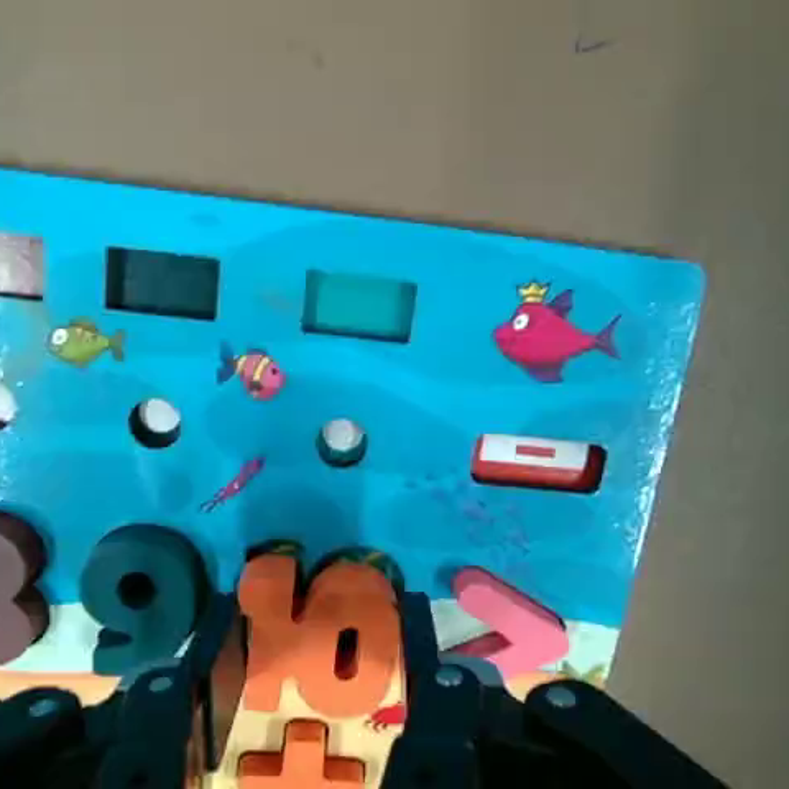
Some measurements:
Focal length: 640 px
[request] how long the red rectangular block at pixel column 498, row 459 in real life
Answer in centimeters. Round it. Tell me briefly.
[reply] around 3 cm
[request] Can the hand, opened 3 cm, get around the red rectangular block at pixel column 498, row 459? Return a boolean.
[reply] true
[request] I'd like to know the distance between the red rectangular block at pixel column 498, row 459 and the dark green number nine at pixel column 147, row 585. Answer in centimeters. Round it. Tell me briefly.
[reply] Approximately 10 cm.
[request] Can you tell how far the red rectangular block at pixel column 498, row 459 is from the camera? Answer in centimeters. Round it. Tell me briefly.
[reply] 16 cm from the camera.
